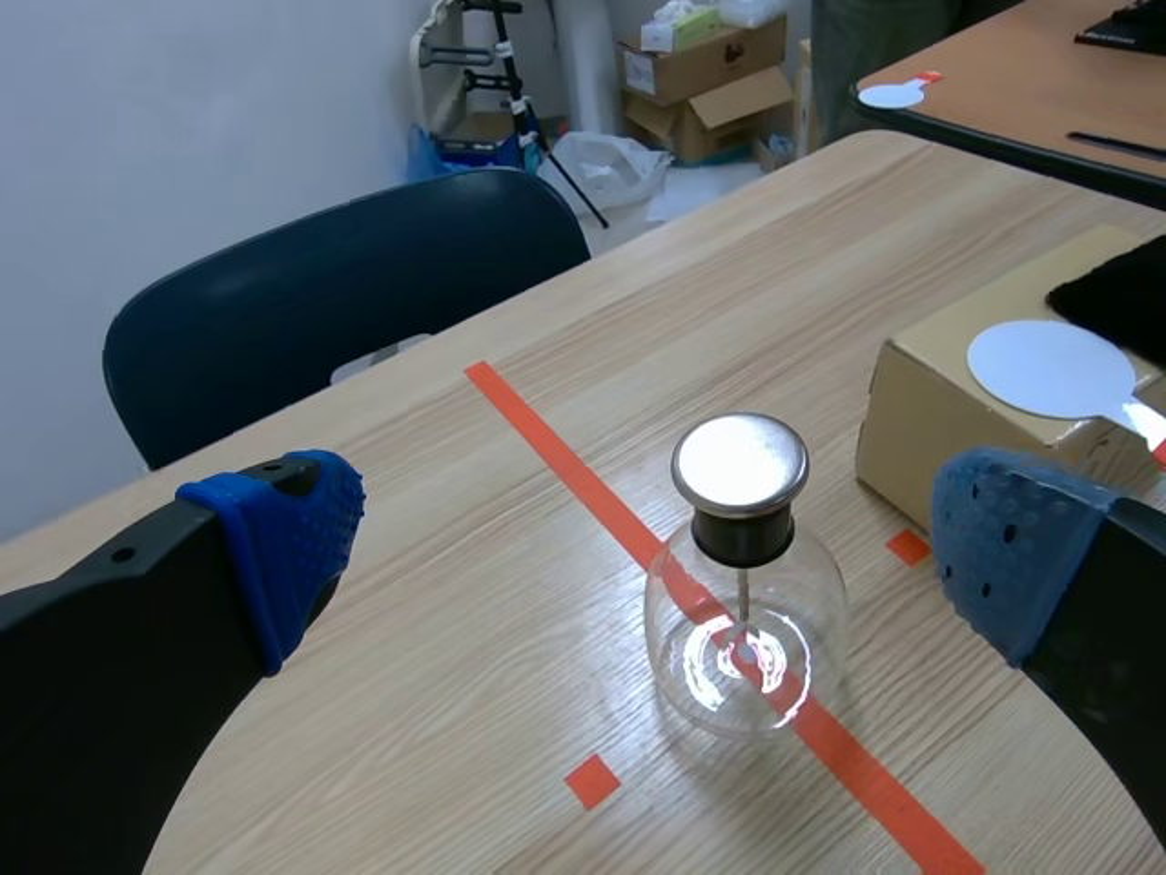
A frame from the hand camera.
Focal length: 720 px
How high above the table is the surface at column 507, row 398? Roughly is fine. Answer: Its height is 0 mm.
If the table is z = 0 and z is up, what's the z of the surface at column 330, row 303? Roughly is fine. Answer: It's 16 mm up.
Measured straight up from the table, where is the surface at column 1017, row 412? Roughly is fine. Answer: Its height is 101 mm.
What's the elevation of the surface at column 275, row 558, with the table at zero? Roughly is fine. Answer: It's 277 mm up.
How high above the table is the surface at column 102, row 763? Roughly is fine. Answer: It's 285 mm up.
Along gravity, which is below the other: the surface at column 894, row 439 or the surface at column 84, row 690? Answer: The surface at column 894, row 439 is lower.
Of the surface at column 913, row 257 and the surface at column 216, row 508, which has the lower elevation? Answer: The surface at column 913, row 257 is lower.
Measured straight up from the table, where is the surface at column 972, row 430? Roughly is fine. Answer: It's 84 mm up.
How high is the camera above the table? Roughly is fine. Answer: It's 348 mm up.
